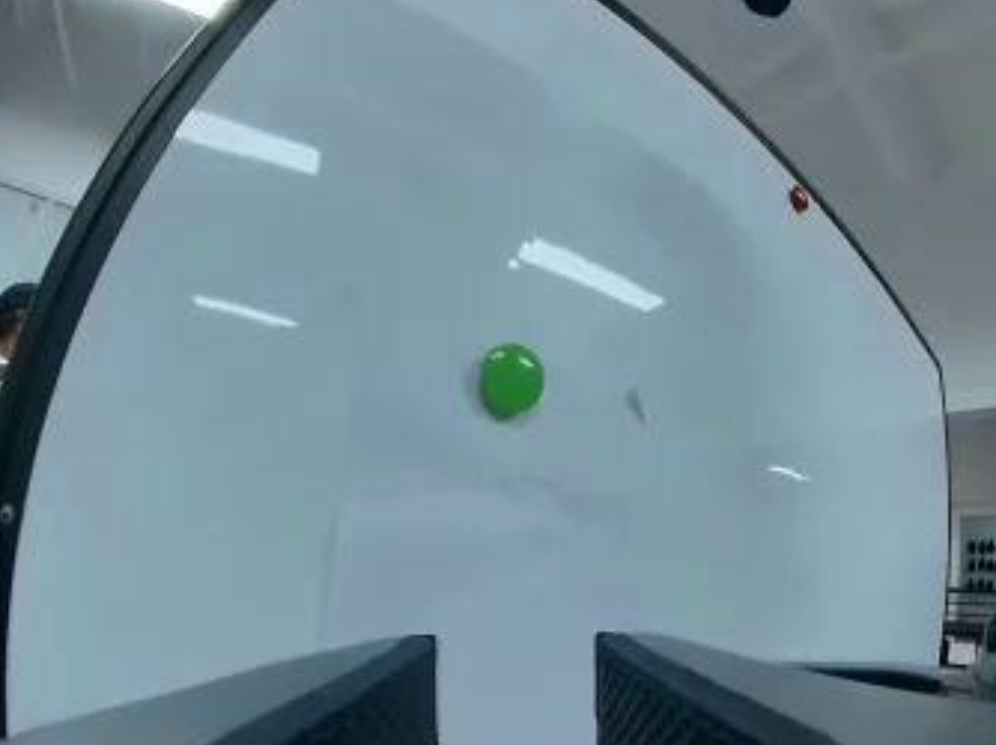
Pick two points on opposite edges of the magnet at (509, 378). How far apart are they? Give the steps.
Physical size ≈ 3.8 cm
Opposite edges: (509, 344), (509, 421)
Apparent size = 421 − 344 = 77 px
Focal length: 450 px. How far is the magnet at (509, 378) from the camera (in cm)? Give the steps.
Distance from the camera = focal length × physical size ÷ apparent size = 450 × 3.8 ÷ 77 = 22.2 cm
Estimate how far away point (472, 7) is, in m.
0.23
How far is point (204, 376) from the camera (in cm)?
14.3
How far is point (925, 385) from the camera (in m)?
0.70
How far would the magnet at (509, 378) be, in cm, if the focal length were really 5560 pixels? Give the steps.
Distance from the camera = focal length × physical size ÷ apparent size = 5560 × 3.8 ÷ 77 = 274.4 cm
